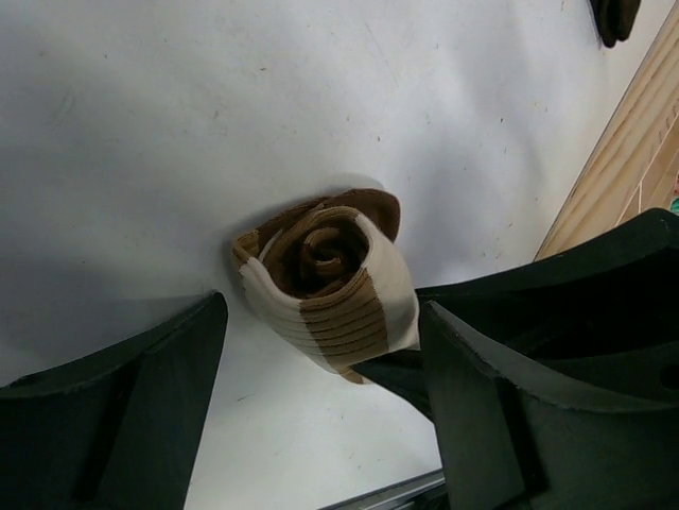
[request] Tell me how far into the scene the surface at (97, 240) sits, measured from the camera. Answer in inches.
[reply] 4.5 inches from the camera.
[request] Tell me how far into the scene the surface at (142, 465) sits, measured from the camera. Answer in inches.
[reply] 3.5 inches from the camera.
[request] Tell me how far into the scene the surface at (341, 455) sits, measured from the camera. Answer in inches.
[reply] 11.0 inches from the camera.
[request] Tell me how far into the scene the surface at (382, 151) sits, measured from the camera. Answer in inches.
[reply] 7.2 inches from the camera.
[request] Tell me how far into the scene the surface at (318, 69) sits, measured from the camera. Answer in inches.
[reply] 5.6 inches from the camera.
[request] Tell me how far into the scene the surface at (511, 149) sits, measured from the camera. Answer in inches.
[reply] 10.8 inches from the camera.
